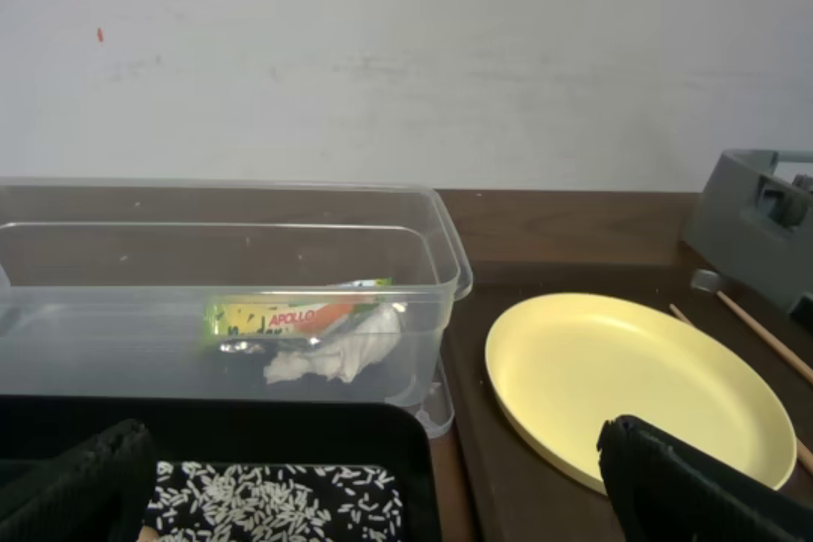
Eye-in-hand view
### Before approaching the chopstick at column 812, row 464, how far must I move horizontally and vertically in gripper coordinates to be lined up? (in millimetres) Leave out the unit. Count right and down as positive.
260, 158

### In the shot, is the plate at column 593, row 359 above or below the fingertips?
above

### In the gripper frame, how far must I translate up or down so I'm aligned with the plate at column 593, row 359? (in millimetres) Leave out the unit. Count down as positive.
143

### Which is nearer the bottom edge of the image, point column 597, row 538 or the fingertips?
point column 597, row 538

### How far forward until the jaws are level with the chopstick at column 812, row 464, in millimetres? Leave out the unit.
138

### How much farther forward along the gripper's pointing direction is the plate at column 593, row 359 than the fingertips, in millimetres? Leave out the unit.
223

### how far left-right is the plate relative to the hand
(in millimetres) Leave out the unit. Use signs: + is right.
161

